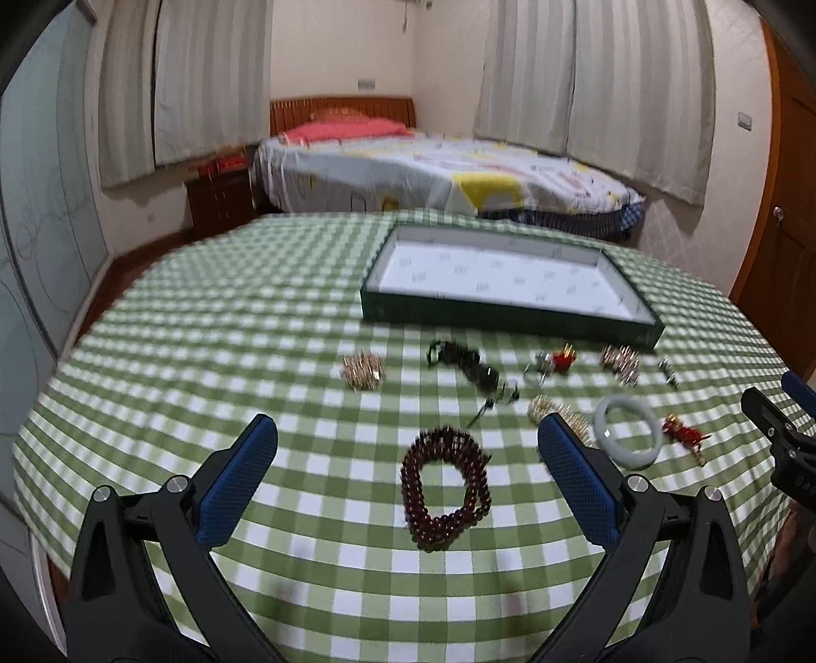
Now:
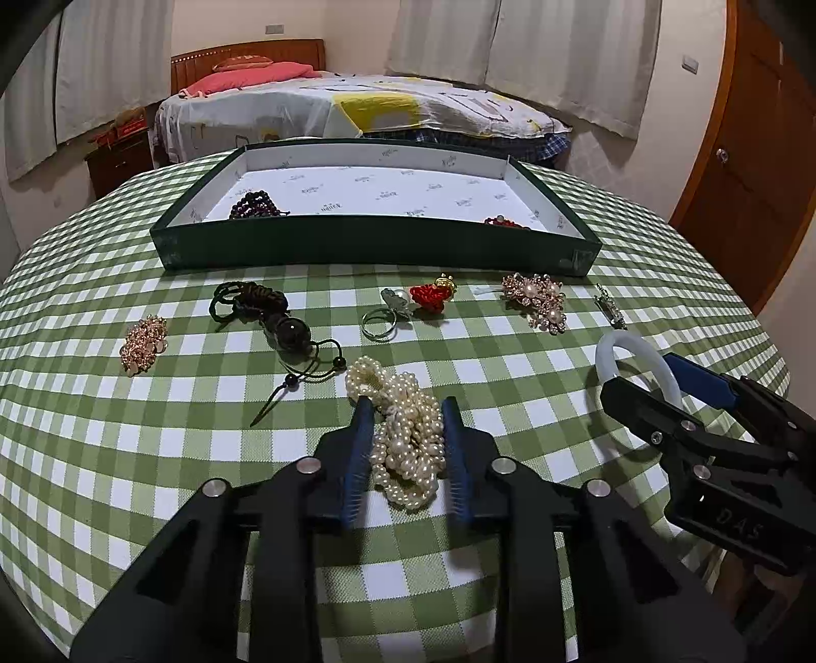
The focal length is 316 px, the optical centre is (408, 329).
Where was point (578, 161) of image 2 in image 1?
[651, 230]
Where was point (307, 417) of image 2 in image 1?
[501, 424]
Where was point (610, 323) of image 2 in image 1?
[666, 381]
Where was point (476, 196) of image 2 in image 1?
[578, 284]
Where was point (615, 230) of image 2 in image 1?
[678, 308]
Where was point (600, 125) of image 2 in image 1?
[670, 193]
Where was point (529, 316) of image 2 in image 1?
[617, 375]
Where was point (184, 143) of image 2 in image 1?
[288, 188]
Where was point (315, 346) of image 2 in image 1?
[502, 386]
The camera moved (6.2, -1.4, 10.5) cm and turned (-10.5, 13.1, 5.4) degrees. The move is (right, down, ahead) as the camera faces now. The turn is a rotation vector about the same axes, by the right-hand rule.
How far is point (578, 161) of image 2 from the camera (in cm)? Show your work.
In image 1: (651, 230)
Lens distortion: too large to triangulate
Depth by eye ~ 135.5 cm
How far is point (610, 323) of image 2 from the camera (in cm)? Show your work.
In image 1: (666, 381)
Lens distortion: too large to triangulate
Depth by eye ~ 19.3 cm
